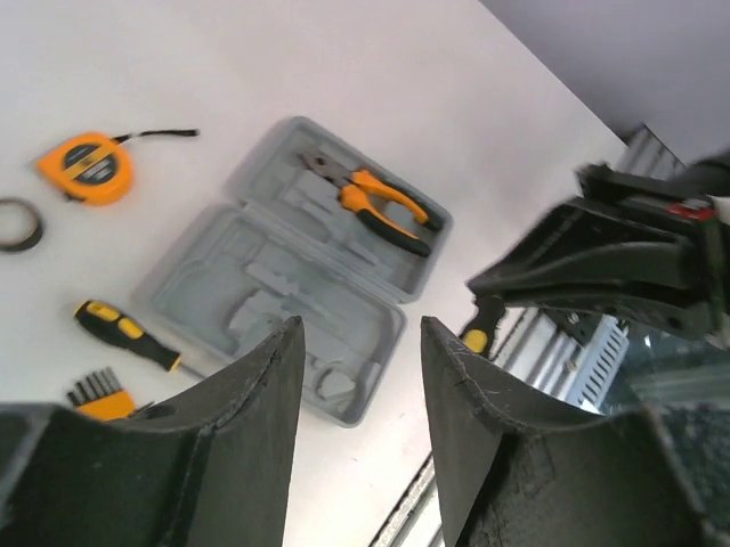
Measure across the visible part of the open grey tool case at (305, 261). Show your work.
Actual span: about 20.6 cm
Opposite edges: (214, 207), (404, 321)
Apparent span = sqrt((404 - 214)^2 + (321 - 207)^2) = 222 px
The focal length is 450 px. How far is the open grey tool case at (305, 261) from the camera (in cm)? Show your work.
Distance = focal length * actual span / apparent span = 450 * 20.6 / 222 = 41.8 cm
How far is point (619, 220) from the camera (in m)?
0.226
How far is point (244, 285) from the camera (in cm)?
39.3
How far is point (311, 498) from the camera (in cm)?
36.0
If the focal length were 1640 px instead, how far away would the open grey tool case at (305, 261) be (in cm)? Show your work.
Distance = focal length * actual span / apparent span = 1640 * 20.6 / 222 = 152.2 cm
